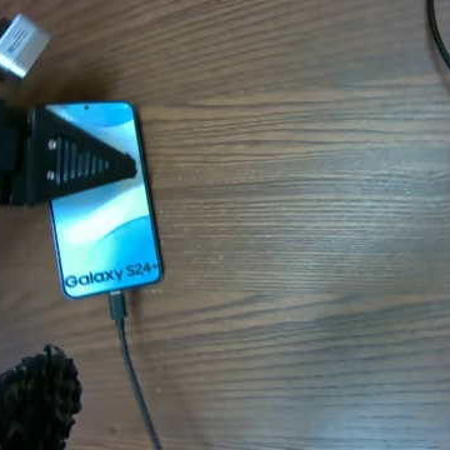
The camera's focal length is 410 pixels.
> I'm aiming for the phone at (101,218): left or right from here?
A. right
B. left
B
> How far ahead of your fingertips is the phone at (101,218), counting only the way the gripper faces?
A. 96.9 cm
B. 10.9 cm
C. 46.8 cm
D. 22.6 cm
D
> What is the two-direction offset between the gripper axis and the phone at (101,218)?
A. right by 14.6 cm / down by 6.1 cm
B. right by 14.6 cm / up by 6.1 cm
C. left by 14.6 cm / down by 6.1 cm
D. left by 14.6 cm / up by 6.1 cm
C
